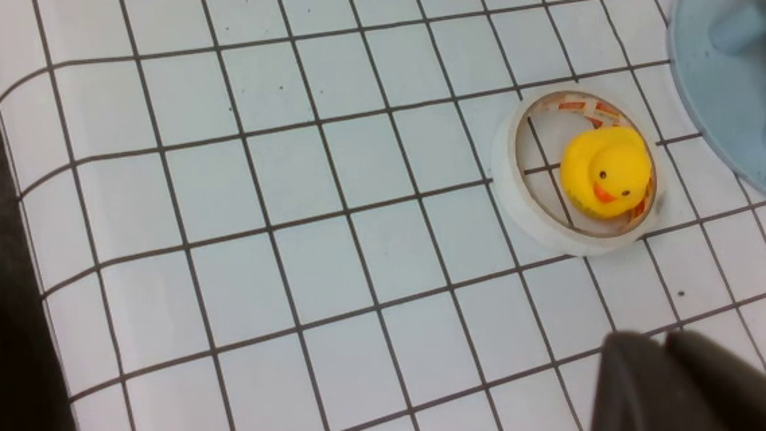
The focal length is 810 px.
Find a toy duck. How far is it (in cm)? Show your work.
Position in the image: (607, 162)
Edge pixels: (562, 173), (650, 173)
Size in the image = 650 - 562 = 88 px
True size ≈ 4.0 cm
Distance = focal length · true size / size in the image = 810 · 4.0 / 88 = 36.8 cm
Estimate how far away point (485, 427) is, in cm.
33.4
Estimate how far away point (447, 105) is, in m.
0.38
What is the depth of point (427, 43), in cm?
39.0
